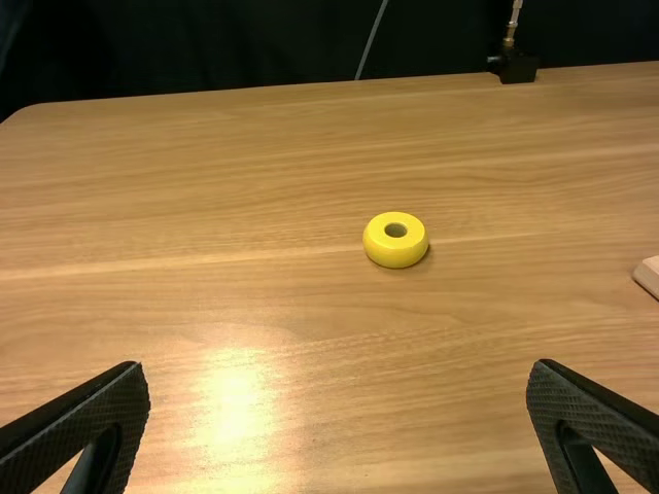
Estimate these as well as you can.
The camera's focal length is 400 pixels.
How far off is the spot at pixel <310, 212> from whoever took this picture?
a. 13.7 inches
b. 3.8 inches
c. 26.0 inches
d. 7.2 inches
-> a. 13.7 inches
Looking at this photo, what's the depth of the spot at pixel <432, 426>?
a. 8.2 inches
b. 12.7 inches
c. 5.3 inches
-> a. 8.2 inches
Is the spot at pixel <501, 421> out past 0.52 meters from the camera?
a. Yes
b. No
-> b. No
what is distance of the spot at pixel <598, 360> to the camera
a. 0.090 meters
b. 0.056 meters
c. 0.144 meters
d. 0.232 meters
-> d. 0.232 meters
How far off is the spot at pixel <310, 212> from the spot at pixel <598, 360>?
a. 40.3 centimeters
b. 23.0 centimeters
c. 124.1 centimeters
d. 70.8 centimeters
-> b. 23.0 centimeters
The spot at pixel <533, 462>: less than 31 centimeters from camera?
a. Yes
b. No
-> a. Yes
